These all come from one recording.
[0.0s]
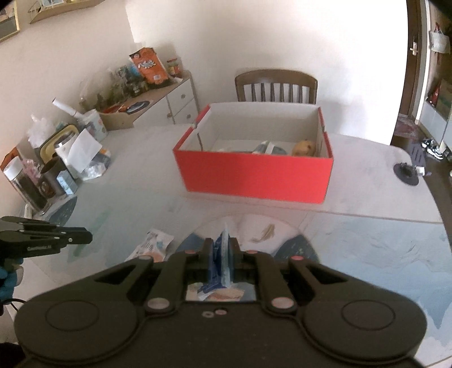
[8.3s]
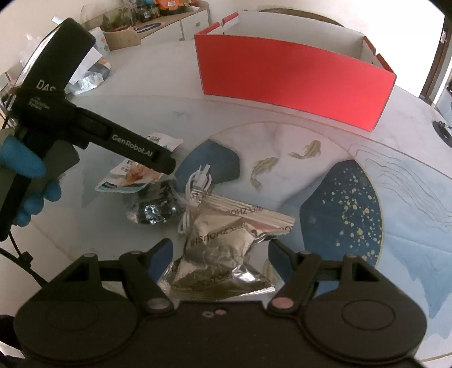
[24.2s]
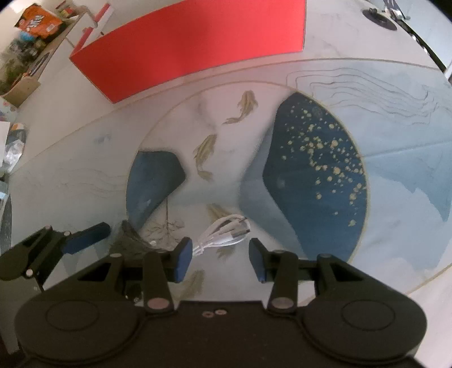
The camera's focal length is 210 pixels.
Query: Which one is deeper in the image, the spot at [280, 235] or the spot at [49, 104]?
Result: spot at [49, 104]
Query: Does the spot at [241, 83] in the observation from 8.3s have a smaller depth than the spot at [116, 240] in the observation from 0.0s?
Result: Yes
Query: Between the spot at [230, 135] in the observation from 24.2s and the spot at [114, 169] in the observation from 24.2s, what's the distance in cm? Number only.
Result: 14.2
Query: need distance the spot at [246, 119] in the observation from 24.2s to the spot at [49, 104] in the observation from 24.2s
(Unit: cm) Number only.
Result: 46.5
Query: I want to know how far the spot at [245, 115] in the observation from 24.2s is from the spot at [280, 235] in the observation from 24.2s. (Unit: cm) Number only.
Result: 12.6
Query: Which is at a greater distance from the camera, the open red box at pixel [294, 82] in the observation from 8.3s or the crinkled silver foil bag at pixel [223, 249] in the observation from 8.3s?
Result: open red box
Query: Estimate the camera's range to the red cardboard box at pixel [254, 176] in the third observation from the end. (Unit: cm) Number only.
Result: 36.2
